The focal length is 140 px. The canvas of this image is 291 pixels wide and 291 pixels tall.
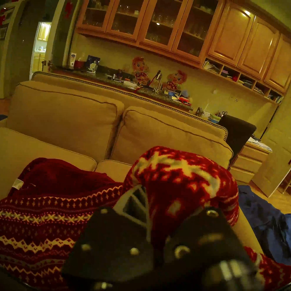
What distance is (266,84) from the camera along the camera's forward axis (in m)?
1.619

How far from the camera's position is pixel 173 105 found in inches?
59.62

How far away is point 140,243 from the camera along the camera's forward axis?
6.3 centimetres

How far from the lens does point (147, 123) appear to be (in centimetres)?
70.7

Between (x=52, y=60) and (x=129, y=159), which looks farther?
(x=52, y=60)

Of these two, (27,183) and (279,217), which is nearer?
(27,183)

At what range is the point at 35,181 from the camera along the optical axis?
0.395 metres

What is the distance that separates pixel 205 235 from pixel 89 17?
2.415 meters

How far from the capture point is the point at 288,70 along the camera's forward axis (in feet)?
4.892

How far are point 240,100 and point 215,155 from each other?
185.8 cm

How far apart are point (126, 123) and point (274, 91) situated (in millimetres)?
2265

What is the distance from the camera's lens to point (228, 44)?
1498 millimetres

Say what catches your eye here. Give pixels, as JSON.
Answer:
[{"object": "blanket", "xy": [175, 175]}]

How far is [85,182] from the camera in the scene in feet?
1.414

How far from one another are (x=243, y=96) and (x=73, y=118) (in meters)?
2.340

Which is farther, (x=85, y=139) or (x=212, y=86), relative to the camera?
(x=212, y=86)

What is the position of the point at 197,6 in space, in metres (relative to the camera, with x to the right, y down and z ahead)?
(0.599, -1.707, 1.384)

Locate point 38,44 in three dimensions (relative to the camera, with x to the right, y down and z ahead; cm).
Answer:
(-280.2, -258.8, 306.7)
